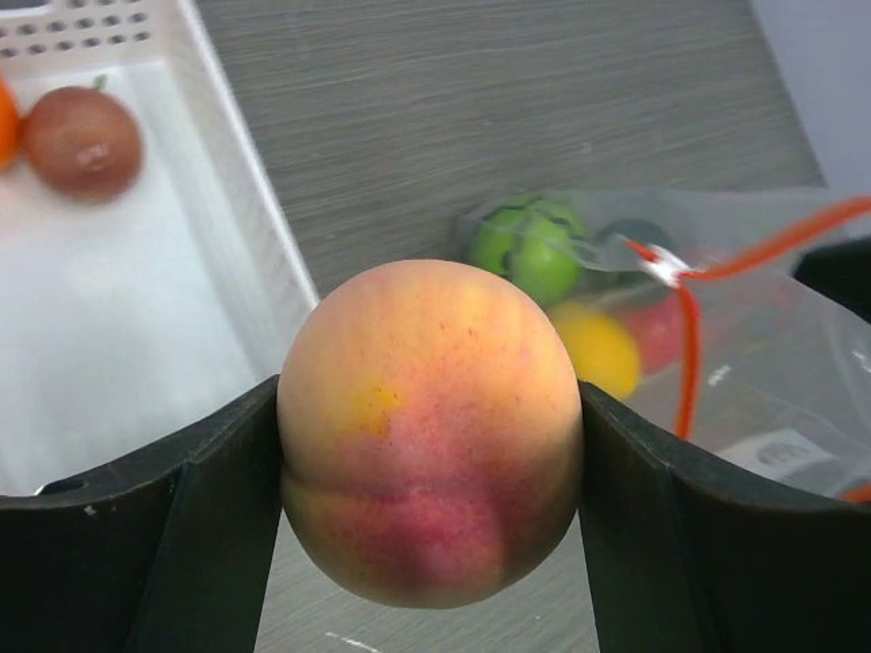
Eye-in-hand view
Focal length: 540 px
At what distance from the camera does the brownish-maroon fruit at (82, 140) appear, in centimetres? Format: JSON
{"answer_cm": 28.5}
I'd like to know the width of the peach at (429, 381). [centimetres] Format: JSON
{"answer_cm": 6.6}
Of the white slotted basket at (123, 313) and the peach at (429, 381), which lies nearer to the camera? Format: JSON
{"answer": "peach"}
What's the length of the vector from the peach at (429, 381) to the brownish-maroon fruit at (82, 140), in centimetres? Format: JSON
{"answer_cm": 28.3}
